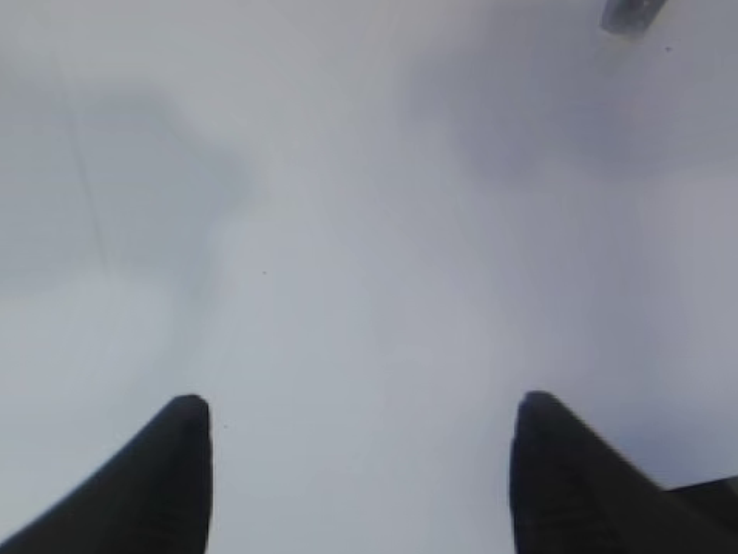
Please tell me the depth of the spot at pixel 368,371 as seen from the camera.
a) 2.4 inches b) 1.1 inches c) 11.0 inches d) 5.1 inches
c) 11.0 inches
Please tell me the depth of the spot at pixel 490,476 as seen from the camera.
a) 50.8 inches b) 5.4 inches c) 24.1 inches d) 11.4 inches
d) 11.4 inches
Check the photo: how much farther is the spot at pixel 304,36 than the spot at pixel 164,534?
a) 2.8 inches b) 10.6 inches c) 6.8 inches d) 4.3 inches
c) 6.8 inches
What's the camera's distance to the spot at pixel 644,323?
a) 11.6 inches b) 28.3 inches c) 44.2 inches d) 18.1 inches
a) 11.6 inches
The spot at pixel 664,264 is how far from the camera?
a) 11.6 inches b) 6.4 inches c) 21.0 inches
a) 11.6 inches
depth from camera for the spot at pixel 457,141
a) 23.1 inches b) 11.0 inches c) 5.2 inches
b) 11.0 inches
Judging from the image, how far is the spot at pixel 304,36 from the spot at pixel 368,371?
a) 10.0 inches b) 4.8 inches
b) 4.8 inches
